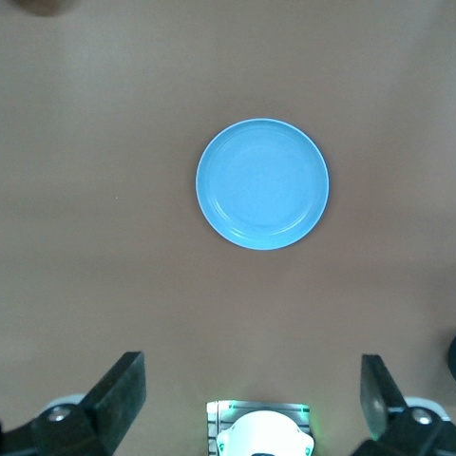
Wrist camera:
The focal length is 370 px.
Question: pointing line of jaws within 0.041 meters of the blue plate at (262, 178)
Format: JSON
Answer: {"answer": false}

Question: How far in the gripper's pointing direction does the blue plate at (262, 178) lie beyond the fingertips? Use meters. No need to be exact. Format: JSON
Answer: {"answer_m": 0.42}

